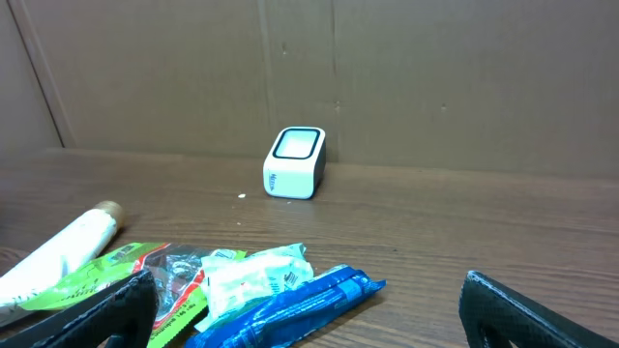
Explaining to a person looking back at the camera: is the white tube on their right or left relative to the blue wrapper?
right
To crop away whatever lies beyond the blue wrapper, on the side opposite the white tube, which edge of the image would you trim, right or left?
right
If the camera faces along -z, as in OpenGL, which would have the smaller z coordinate, the white tube or the blue wrapper?
the white tube
For the blue wrapper and the white tube to be equally far from the camera by moving only the blue wrapper, should the blue wrapper go away from the camera or toward the camera?
away from the camera
